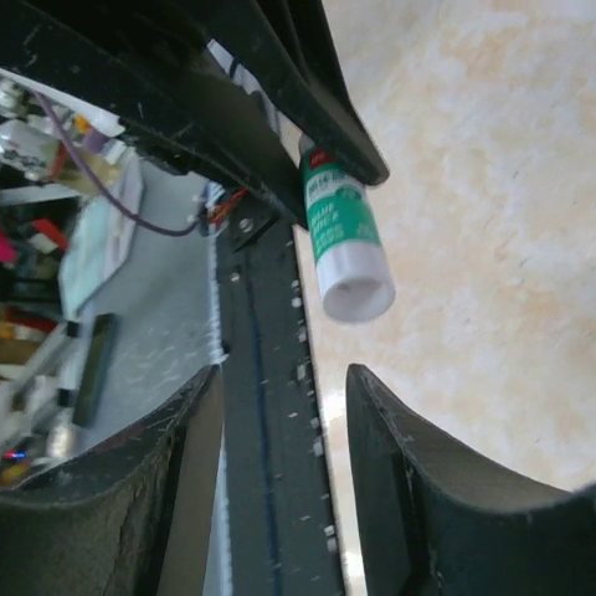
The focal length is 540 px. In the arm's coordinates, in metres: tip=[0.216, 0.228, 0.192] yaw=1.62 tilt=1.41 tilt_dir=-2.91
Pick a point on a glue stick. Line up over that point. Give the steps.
Glue stick: pixel (355, 282)
Spot straight below the gripper: (566, 454)
Error right in the image ≈ 0.031 m (measured parallel to the ground, though from here the point appears left of the landing spot)
Error up in the image ≈ 0.016 m
Image right, in the arm's axes = (cos(yaw), sin(yaw)) = (cos(1.62), sin(1.62)) = (-0.049, 0.999)
Image up, in the arm's axes = (-sin(yaw), cos(yaw)) = (-0.999, -0.049)
Move = error right × image right + error up × image up = 0.031 × (-0.049, 0.999) + 0.016 × (-0.999, -0.049) = (-0.018, 0.030) m
New position = tip + move = (0.216, 0.228) + (-0.018, 0.030) = (0.198, 0.258) m
Distance to move = √((-0.018)² + 0.030²) = 0.035 m
Lined up before moving (within 0.02 m)? 0.035 ≥ 0.02, so no
